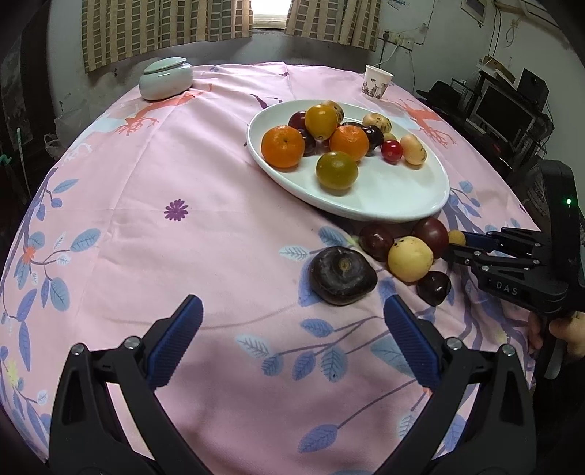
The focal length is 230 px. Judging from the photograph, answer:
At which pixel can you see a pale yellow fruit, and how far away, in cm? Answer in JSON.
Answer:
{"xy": [410, 257], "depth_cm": 15.0}

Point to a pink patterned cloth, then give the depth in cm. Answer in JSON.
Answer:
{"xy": [219, 237], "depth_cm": 18.0}

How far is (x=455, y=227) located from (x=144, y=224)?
1.120 feet

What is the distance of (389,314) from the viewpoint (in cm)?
10.4

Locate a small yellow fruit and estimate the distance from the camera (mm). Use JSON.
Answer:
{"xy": [456, 238], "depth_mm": 183}

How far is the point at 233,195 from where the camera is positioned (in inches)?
8.29

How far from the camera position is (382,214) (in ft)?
0.554

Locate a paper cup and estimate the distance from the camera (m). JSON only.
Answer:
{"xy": [377, 81], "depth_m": 0.416}

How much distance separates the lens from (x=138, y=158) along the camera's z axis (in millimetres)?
235

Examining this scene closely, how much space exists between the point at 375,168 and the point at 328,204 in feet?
0.422

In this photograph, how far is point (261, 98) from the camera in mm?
371

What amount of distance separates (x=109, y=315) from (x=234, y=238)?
12.6 centimetres

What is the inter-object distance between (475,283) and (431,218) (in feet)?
0.311

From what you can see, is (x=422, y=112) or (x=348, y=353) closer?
(x=348, y=353)

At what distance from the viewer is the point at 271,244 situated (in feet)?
0.596

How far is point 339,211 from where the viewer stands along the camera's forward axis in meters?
0.174

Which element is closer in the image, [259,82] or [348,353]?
[348,353]

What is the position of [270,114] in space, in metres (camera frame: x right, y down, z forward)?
(-0.029, -0.156, 0.270)

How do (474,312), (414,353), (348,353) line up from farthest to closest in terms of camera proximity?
1. (474,312)
2. (348,353)
3. (414,353)

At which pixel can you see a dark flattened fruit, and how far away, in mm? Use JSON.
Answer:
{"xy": [342, 274], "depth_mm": 149}

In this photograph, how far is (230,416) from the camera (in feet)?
0.322

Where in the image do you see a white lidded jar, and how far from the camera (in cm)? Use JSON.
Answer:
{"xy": [166, 78], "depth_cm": 34.6}

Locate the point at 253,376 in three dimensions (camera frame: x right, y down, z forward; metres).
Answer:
(-0.024, 0.091, 0.119)
